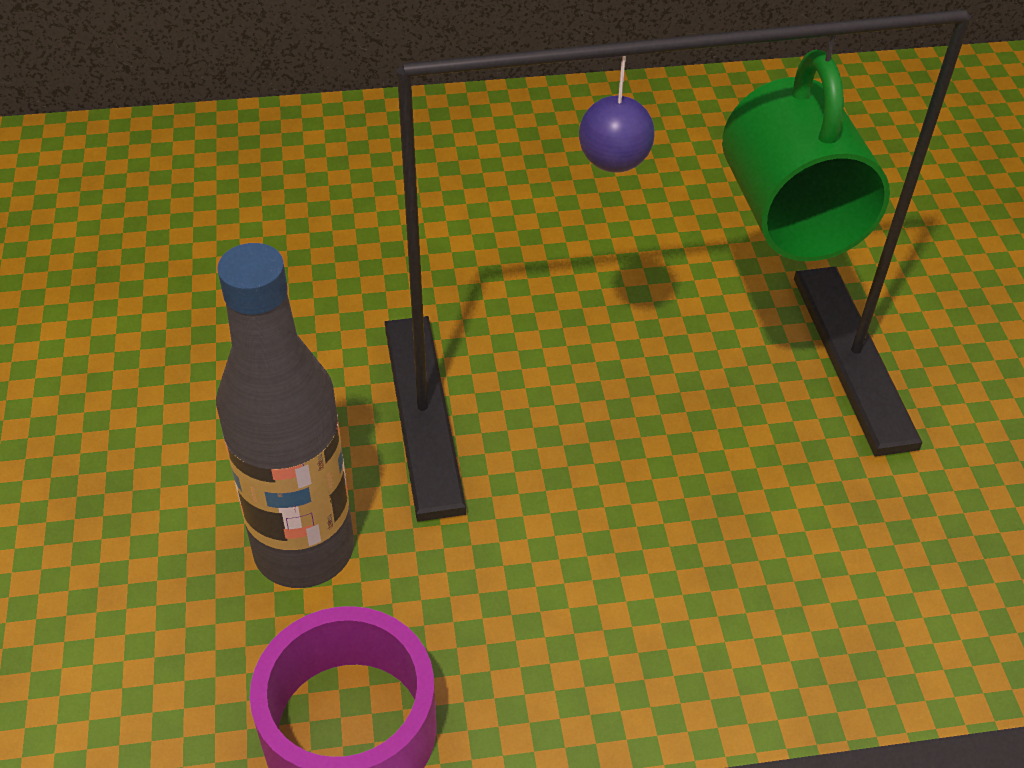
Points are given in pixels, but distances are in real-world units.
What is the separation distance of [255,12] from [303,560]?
0.47 meters

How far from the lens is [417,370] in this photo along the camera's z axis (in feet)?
2.62

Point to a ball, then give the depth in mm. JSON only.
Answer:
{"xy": [616, 134], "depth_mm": 669}

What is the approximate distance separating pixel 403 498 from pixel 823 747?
0.927 feet

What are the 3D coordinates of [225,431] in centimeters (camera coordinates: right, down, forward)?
(-14.6, 2.4, 66.4)

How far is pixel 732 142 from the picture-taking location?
740 millimetres

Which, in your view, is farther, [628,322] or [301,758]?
[628,322]

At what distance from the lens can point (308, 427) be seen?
2.150 ft

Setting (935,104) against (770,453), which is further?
(770,453)

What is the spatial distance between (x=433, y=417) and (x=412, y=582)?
115 millimetres

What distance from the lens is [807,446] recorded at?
0.83 m

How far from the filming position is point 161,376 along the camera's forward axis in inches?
33.81

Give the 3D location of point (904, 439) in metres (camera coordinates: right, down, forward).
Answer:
(0.246, 0.035, 0.819)

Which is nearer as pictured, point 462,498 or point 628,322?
point 462,498

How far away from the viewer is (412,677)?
0.69 m

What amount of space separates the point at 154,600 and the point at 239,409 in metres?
0.17

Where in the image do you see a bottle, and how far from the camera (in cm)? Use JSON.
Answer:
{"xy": [281, 428], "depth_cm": 64.8}

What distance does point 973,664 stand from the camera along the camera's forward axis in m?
0.73

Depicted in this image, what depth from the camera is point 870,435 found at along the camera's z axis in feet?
2.71
